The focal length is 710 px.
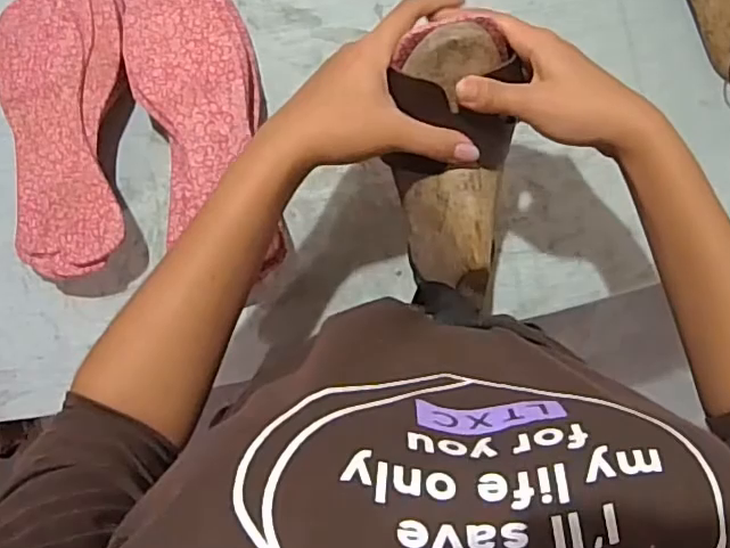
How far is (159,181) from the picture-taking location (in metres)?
0.590

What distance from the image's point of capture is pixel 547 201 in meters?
0.584

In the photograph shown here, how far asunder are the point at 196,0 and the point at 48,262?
0.803 ft

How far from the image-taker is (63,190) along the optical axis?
1.717 ft

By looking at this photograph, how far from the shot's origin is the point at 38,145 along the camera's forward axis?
52.6 centimetres

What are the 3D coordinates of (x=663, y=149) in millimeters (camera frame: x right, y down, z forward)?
(167, -65, 364)

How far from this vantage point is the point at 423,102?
1.349 ft

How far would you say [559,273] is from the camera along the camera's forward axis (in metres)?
0.580

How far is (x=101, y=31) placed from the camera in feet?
1.756

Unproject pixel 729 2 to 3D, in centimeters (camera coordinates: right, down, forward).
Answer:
(32.8, -23.0, 53.2)

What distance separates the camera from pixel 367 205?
23.13 inches

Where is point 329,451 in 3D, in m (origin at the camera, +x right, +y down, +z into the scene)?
(-0.012, 0.059, 0.227)

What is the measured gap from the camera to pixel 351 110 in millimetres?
391

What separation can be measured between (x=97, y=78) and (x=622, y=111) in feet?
1.346

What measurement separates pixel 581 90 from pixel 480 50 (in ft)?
0.205
